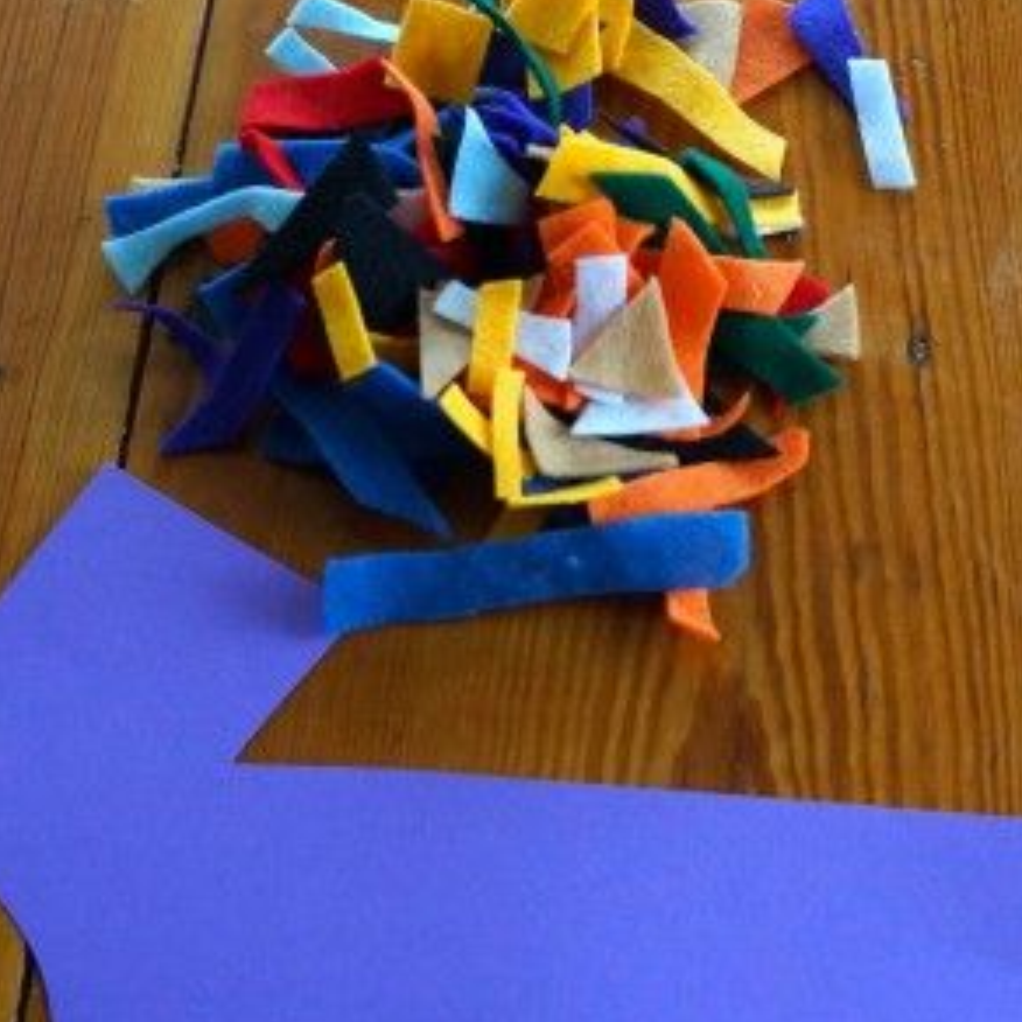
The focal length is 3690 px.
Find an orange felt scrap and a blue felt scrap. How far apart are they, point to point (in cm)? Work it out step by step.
Orange felt scrap: pixel (708, 484), depth ≈ 82.3 cm
Blue felt scrap: pixel (537, 572), depth ≈ 81.2 cm
Gap in the image plane ≈ 4.2 cm
Depth gap = 82.3 - 81.2 = 1.1 cm
Distance = √(gap in the image plane² + depth gap²) = √(4.2² + 1.1²) = 4.3 cm
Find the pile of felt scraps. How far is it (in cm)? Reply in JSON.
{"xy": [523, 267], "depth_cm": 85.4}
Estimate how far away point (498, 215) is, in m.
0.852
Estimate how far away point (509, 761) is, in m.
0.796
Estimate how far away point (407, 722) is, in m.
0.802
